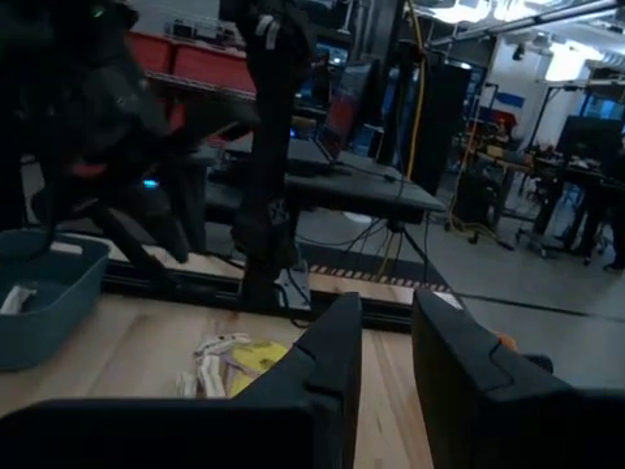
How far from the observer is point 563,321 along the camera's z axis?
293.4 centimetres

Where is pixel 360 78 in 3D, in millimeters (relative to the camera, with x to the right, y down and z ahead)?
(125, -402, 1088)

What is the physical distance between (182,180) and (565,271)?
4546 mm

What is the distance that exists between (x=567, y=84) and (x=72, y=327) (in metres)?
5.847

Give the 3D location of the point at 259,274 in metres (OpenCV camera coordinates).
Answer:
(-0.080, 0.061, 0.656)

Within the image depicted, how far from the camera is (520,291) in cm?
331.5

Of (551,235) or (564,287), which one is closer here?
(564,287)

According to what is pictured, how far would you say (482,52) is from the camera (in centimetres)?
512.4

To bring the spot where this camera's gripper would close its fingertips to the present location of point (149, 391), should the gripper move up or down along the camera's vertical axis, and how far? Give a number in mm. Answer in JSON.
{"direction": "down", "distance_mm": 153}

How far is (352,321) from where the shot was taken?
8.6 cm

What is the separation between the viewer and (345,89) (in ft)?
3.960

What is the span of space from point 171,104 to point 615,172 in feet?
13.199

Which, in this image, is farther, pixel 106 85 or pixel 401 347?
pixel 401 347

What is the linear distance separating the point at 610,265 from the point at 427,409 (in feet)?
18.058

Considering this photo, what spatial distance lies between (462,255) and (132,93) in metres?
3.912

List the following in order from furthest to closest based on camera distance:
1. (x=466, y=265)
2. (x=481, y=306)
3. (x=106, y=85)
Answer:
(x=466, y=265)
(x=481, y=306)
(x=106, y=85)

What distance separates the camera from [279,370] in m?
0.067

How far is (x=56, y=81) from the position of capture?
30.0 centimetres

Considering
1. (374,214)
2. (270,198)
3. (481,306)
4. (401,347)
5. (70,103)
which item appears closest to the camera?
(70,103)

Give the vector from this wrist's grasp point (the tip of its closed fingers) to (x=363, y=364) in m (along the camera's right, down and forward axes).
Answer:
(0.057, 0.164, 0.486)

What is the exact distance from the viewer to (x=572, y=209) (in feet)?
15.202

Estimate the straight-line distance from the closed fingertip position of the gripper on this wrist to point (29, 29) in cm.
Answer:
30.8

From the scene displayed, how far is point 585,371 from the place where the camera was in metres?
2.338

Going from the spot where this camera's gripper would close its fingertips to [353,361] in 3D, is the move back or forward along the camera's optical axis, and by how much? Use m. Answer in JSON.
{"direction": "back", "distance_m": 0.033}

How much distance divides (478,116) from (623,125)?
1.638m

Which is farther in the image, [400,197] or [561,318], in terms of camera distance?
[561,318]

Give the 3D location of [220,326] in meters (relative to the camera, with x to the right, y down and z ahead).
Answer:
(-0.130, 0.132, 0.614)
